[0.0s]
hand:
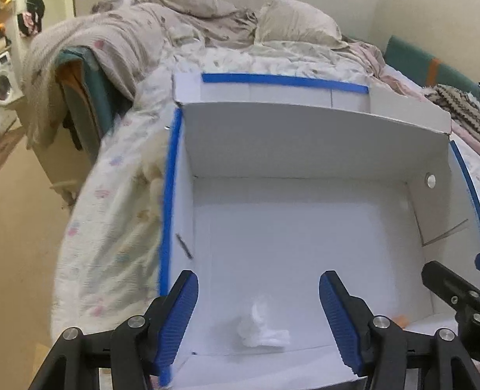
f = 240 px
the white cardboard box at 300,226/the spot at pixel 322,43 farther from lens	the spot at pixel 322,43
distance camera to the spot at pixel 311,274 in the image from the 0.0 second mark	25.6 cm
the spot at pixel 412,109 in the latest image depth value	30.0 cm
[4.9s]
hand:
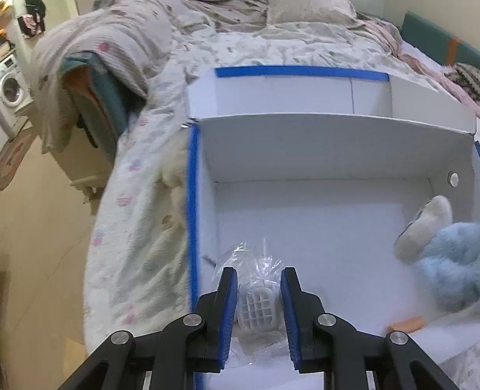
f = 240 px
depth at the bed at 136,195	34.5 cm
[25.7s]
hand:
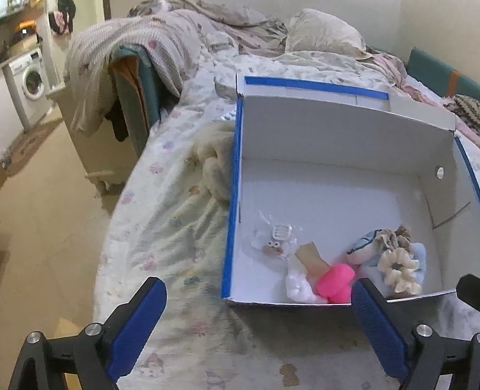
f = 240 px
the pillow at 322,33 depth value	95.6 cm
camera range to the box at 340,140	31.7 cm
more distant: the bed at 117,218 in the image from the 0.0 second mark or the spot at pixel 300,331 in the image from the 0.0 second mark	the bed at 117,218 in the image from the 0.0 second mark
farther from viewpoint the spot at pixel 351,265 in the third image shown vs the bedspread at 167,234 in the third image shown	the bedspread at 167,234 in the third image shown
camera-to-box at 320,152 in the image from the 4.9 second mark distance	24.7 cm
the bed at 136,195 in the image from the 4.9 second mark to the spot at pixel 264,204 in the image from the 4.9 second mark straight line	19.4 cm
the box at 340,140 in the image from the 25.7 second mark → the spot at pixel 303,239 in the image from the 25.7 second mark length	15.0 cm
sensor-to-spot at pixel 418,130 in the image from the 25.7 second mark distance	27.1 cm
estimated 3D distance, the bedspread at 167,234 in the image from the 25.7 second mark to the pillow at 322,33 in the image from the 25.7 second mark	118.2 cm
